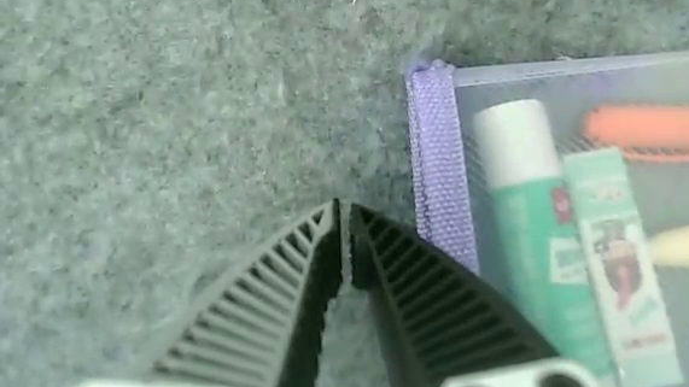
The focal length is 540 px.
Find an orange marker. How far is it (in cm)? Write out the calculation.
Position in the image: (649, 133)
Edges: (678, 106), (678, 160)
Size in pixels = 160 - 106 = 54 px
Actual size ~ 1.6 cm
Distance = focal length * actual size / size in pixels = 540 * 1.6 / 54 = 16.0 cm
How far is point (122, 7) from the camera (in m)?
0.167
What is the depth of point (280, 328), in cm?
8.8
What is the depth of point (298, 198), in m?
0.154
